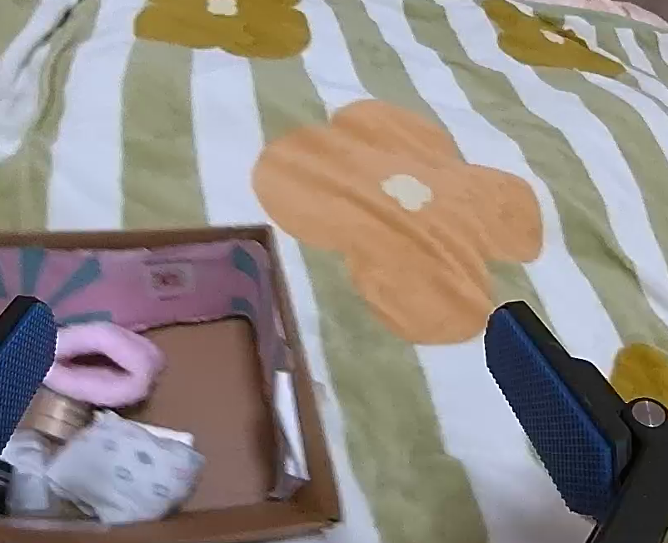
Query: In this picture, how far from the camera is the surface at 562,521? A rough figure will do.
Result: Roughly 30 centimetres from the viewpoint.
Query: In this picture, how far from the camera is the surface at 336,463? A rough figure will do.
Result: Roughly 32 centimetres from the viewpoint.
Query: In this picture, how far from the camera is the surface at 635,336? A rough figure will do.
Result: Roughly 42 centimetres from the viewpoint.
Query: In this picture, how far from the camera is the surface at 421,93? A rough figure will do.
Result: Roughly 60 centimetres from the viewpoint.
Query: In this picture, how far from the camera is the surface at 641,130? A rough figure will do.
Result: Roughly 55 centimetres from the viewpoint.
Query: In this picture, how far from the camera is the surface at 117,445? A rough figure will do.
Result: Roughly 23 centimetres from the viewpoint.
